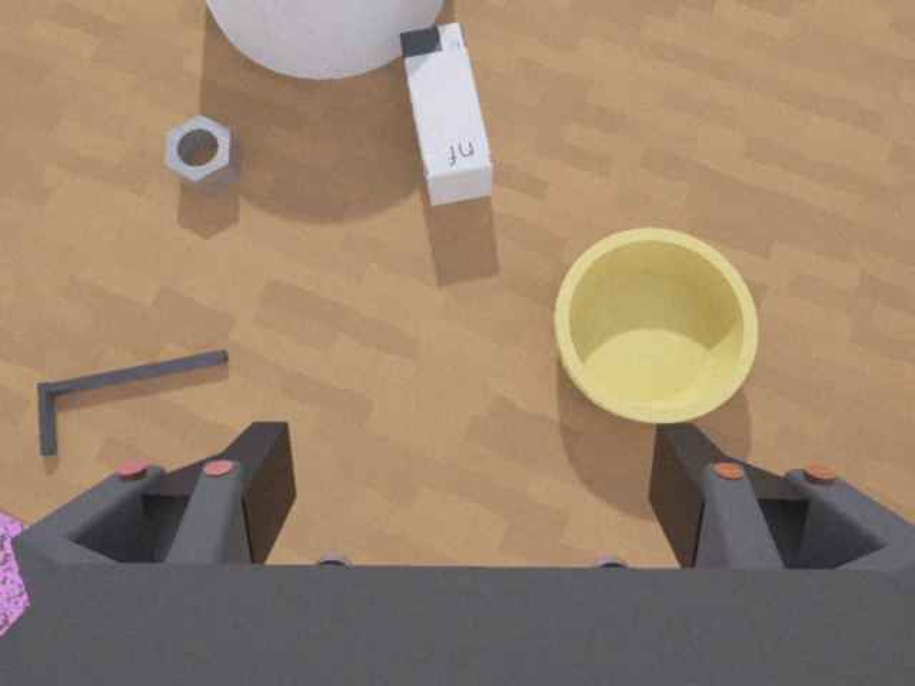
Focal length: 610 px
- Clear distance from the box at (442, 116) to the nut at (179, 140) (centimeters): 7
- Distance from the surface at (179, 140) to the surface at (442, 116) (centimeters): 11
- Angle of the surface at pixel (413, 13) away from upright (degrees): 0
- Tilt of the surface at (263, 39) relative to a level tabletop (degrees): 90
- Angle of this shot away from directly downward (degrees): 13
